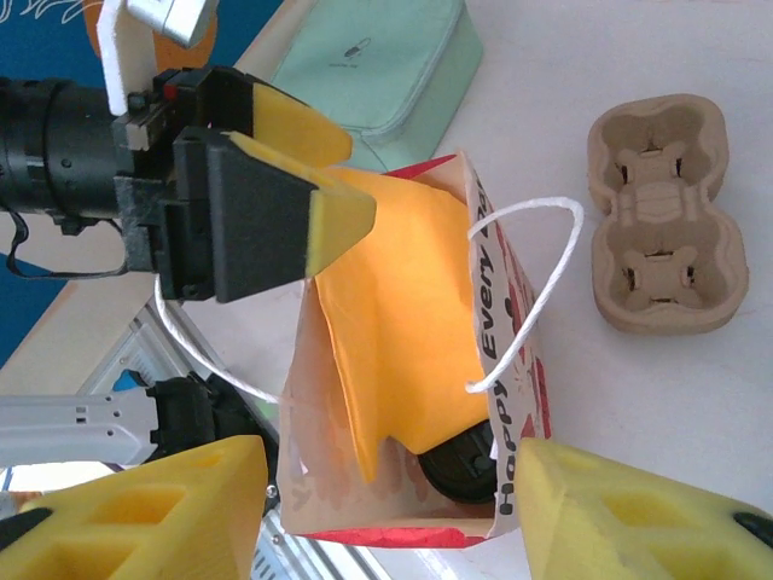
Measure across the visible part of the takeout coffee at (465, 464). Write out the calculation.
Actual size: about 5.1 cm
Edges: (452, 438), (486, 502)
Apparent size = sqrt((486 - 452)^2 + (502 - 438)^2) = 72 px
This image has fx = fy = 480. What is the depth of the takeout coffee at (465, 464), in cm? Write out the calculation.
Distance = focal length * actual size / apparent size = 480 * 5.1 / 72 = 34.0 cm
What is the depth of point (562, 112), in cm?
55.2
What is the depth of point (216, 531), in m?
0.070
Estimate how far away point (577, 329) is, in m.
0.463
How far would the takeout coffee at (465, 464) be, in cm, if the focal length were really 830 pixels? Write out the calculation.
Distance = focal length * actual size / apparent size = 830 * 5.1 / 72 = 58.8 cm
